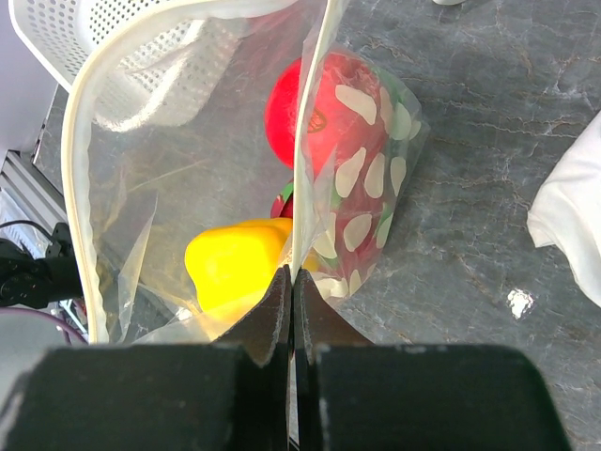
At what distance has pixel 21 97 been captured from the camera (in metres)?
0.629

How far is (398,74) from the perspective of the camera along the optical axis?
332 mm

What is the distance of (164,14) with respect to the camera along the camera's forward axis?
136mm

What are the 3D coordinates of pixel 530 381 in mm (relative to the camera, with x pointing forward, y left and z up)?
(32, -20, -14)

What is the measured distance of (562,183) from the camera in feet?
0.863

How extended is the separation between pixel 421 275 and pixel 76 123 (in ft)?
0.910

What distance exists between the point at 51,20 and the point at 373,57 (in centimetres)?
47.2

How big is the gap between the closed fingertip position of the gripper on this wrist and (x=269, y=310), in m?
0.051

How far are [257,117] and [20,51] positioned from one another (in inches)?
18.79

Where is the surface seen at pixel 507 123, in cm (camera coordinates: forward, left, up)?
(29.2, -16.7, 8.2)

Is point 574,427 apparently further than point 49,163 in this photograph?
No

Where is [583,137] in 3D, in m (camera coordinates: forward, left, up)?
(0.259, -0.204, 0.063)

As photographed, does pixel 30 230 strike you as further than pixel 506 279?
Yes

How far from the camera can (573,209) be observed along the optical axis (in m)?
0.258

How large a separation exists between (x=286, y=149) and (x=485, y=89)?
0.183 m

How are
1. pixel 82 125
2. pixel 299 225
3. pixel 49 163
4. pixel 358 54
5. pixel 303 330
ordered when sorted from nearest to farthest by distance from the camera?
1. pixel 303 330
2. pixel 299 225
3. pixel 82 125
4. pixel 358 54
5. pixel 49 163

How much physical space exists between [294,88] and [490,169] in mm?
178

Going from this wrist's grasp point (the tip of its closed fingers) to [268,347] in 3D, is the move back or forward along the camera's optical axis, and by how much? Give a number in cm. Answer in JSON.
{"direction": "back", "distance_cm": 7.4}

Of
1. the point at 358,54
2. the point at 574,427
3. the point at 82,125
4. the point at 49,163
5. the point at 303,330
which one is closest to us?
the point at 303,330

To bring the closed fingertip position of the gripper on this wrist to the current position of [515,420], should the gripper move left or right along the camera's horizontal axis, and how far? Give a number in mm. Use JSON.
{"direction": "right", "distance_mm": 20}

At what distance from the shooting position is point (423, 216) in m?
0.322

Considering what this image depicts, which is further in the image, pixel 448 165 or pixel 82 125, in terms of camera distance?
pixel 448 165

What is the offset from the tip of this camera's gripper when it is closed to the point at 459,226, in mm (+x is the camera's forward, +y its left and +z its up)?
(159, -138, 20)

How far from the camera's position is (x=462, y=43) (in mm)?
307

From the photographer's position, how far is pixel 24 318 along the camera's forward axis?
632 mm

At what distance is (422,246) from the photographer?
0.323 metres

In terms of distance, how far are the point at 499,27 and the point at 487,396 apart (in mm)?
348
